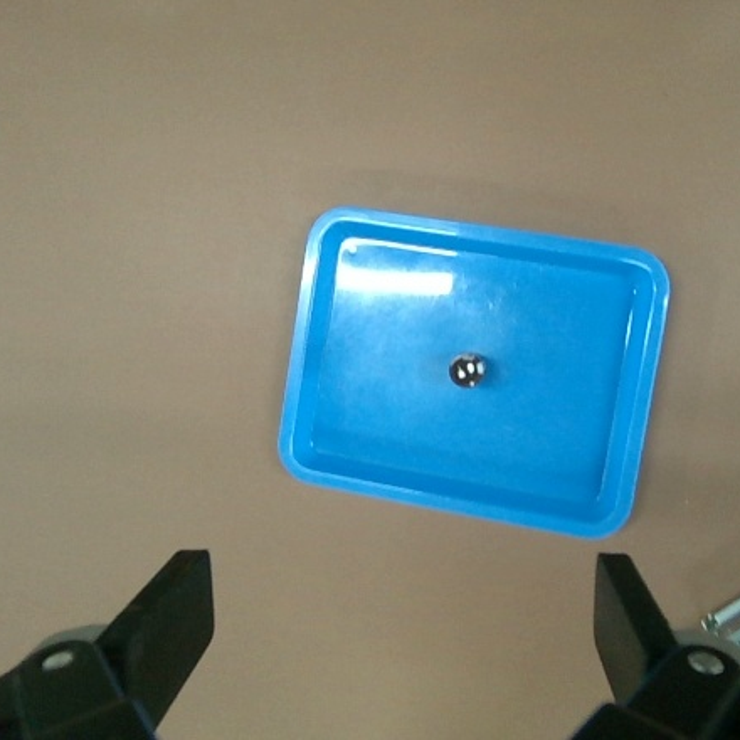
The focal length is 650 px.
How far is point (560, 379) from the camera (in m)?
0.62
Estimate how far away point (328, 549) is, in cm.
64.9
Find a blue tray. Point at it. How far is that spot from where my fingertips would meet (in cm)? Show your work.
Where the fingertips would meet: at (403, 590), depth ≈ 16.4 cm
Blue tray: at (533, 446), depth ≈ 62.2 cm
Ahead = object depth − fingertip depth = 62.2 − 16.4 = 45.8 cm
Right of the fingertips ≈ 9.6 cm
Down from the fingertips ≈ 3.6 cm
Straight-line distance = √(ahead² + right² + down²) = √(45.8² + 9.6² + 3.6²) = 46.9 cm
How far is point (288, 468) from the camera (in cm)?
63.0
